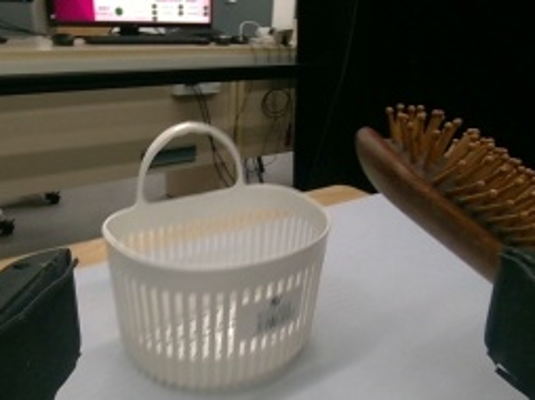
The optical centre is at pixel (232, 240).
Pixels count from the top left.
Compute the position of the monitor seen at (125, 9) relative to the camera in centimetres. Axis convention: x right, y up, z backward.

-39.1, 83.9, -165.3

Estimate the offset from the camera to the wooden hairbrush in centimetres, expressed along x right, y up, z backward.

9.2, 1.9, -17.8

